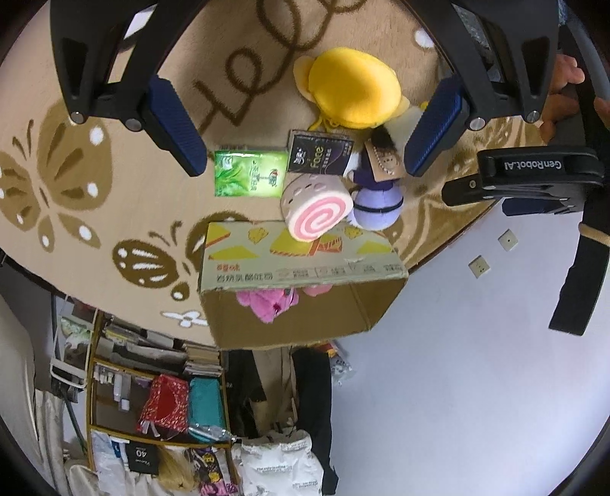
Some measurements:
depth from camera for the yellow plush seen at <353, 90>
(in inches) 6.7 in
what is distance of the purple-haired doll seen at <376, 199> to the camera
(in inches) 10.5 in
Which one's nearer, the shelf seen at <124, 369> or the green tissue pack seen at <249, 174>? the green tissue pack
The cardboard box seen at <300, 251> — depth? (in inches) 10.6 in
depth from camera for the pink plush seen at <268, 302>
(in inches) 9.1 in
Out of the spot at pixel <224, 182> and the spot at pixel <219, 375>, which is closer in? the spot at pixel <224, 182>
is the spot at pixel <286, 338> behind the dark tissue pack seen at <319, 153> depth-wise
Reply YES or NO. YES
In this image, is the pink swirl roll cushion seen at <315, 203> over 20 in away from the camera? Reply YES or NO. NO
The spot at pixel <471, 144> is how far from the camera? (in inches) 10.3 in
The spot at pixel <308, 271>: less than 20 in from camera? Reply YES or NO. YES
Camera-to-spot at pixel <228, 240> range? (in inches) 10.4 in
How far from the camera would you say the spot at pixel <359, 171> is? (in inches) 10.6 in
